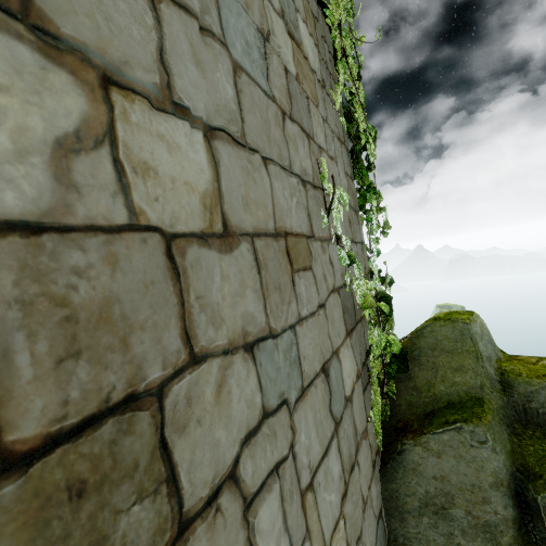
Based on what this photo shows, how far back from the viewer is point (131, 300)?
0.76 metres

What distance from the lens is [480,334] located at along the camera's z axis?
2953 mm

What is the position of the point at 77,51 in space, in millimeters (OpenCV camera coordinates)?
(-395, -447, 736)

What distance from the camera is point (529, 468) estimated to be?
2.39 m

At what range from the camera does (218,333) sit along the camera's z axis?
1022mm

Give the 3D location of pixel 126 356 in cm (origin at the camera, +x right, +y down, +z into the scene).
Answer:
(-30, 17, 72)

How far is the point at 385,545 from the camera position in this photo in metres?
2.58

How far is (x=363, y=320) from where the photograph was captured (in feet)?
10.6

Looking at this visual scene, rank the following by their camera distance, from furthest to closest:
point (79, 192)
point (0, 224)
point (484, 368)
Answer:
point (484, 368) > point (79, 192) > point (0, 224)

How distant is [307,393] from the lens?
1618 mm

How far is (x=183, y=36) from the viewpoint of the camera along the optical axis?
1.12 m

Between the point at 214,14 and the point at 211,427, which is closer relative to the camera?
the point at 211,427

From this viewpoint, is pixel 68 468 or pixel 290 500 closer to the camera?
pixel 68 468

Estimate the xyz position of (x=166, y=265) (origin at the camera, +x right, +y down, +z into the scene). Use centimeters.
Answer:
(-27, -2, 89)

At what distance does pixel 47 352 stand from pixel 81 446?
0.18 metres

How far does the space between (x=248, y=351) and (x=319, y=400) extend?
2.49ft

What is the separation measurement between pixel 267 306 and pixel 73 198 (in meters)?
0.81

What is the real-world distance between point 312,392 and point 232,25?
65.4 inches

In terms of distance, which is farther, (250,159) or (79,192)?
(250,159)

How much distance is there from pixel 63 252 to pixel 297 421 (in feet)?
3.74

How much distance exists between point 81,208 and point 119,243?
101 millimetres

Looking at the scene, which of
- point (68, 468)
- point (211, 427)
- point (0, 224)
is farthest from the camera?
point (211, 427)

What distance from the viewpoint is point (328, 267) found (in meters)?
2.31
